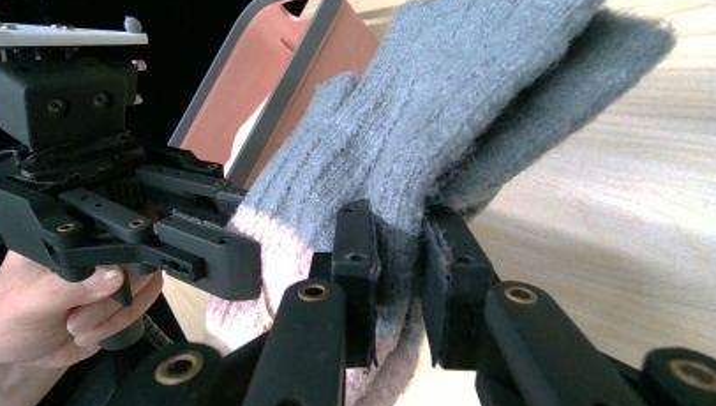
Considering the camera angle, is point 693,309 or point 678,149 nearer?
point 693,309

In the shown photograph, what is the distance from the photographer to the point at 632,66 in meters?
0.074

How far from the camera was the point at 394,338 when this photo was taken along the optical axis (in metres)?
0.087

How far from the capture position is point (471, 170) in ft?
0.301

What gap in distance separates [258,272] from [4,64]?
13.6 centimetres

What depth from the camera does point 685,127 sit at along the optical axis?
0.181 metres

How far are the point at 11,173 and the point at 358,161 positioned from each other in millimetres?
158

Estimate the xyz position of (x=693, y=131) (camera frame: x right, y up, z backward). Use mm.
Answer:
(156, 33, -178)

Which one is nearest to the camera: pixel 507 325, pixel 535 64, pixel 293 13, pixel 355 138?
pixel 507 325

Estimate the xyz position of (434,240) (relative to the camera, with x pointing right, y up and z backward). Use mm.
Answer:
(17, -8, -84)

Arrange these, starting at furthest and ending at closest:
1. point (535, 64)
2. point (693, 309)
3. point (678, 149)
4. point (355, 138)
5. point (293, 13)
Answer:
point (293, 13) → point (678, 149) → point (693, 309) → point (355, 138) → point (535, 64)

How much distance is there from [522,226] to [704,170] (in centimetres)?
8.1

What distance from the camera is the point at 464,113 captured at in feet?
0.292

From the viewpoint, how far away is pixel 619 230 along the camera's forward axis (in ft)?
0.598

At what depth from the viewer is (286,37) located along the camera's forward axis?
1.504ft

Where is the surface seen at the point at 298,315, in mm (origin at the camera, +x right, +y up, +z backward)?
(-9, -18, -61)

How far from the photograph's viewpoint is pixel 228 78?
44.4cm

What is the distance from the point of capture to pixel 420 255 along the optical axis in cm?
9.2

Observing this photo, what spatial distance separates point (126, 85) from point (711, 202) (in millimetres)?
272

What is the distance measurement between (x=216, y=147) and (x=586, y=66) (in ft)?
1.425

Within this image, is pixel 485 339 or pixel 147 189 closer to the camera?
pixel 485 339

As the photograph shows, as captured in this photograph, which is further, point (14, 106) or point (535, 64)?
point (14, 106)

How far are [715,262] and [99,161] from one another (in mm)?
273
